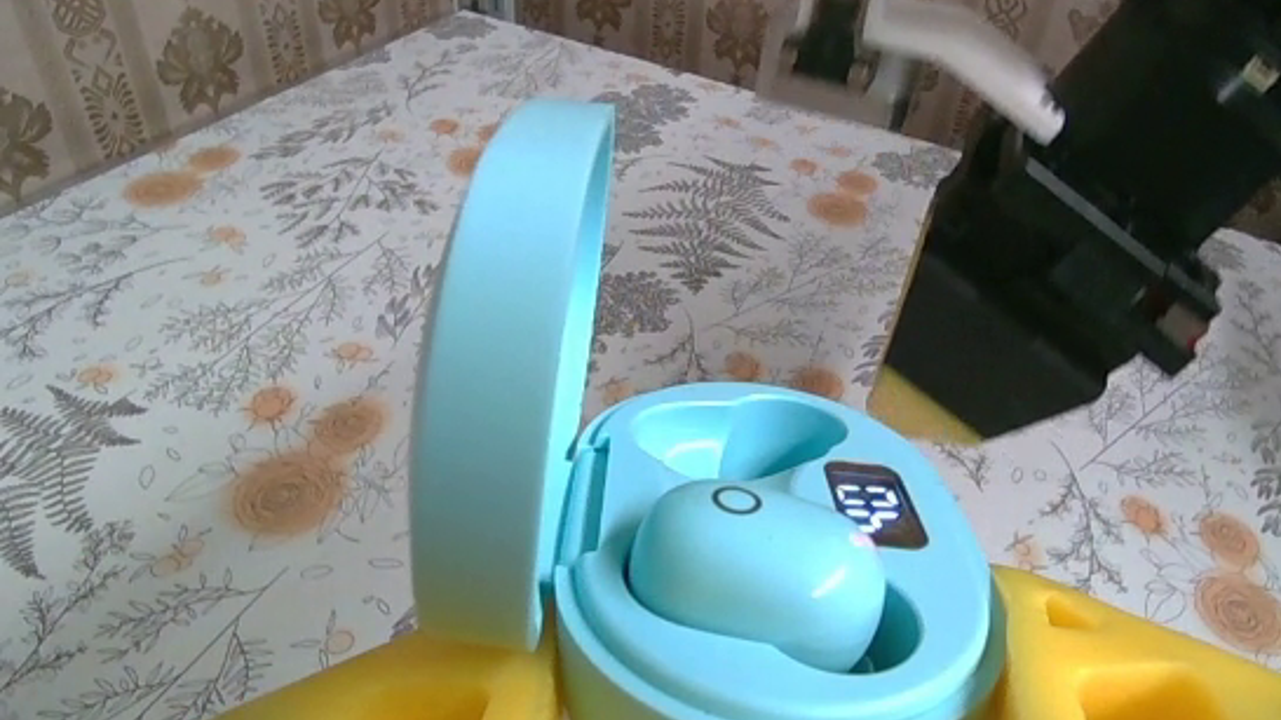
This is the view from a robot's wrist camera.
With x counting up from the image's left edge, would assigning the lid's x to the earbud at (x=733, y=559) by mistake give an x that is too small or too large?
too small

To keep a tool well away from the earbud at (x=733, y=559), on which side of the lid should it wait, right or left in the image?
left

